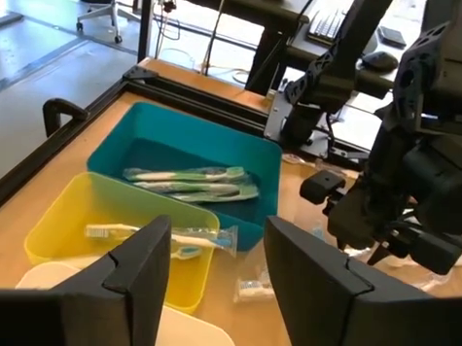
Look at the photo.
The straight-line distance between the gripper tips and the yellow bin near (97, 200) is 334 mm.
